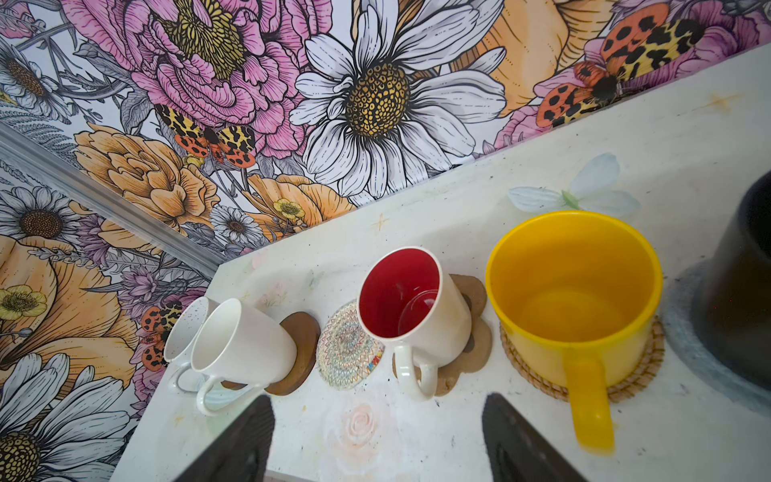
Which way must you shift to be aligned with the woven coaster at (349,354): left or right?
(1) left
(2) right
1

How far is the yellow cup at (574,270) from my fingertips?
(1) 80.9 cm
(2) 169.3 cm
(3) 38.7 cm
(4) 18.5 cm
4

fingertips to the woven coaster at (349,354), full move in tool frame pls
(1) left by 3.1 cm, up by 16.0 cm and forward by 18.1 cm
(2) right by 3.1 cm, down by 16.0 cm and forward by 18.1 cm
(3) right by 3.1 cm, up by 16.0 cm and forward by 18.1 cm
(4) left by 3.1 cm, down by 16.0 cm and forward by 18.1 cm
4

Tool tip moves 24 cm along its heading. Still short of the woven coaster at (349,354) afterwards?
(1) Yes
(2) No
2

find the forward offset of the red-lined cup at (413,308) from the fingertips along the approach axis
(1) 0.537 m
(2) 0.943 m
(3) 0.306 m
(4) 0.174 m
4

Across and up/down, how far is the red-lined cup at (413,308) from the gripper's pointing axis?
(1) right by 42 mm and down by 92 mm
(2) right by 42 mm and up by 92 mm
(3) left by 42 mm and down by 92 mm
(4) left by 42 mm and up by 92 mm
1

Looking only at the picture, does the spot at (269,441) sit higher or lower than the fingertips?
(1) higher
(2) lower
2

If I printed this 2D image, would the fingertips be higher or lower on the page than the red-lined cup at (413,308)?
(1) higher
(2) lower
2

